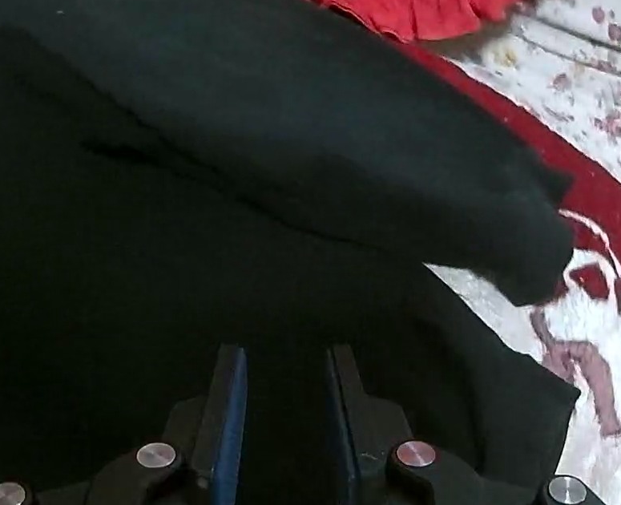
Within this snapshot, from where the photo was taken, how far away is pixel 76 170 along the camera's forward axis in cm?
17.8

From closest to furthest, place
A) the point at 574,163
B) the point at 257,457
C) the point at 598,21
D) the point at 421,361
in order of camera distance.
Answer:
the point at 257,457 < the point at 421,361 < the point at 574,163 < the point at 598,21

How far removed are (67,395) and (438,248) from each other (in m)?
0.150

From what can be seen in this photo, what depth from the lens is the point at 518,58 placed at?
42.8cm

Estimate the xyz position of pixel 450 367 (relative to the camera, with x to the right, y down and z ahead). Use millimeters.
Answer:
(52, 43, 175)

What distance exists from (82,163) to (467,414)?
0.581 ft

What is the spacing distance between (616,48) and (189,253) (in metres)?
0.460

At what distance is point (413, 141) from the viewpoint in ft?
0.711

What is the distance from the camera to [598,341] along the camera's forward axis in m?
0.213

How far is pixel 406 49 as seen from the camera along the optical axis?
1.034 feet

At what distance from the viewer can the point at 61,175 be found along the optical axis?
17.5cm

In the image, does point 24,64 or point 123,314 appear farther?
point 24,64

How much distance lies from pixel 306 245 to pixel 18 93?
145 millimetres

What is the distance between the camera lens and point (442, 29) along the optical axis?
340 millimetres

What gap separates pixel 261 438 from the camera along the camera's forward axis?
155mm

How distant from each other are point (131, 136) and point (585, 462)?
0.798ft

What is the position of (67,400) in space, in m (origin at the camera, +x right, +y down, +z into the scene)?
(-0.079, 0.049, 0.143)

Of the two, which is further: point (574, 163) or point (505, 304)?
point (574, 163)

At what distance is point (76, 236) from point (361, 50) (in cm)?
16.7

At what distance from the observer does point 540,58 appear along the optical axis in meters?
0.424

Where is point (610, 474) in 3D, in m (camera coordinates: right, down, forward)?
(0.145, 0.106, 0.188)

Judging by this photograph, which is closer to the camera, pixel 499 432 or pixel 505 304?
pixel 499 432

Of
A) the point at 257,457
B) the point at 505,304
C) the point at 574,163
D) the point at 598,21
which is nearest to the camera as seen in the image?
the point at 257,457
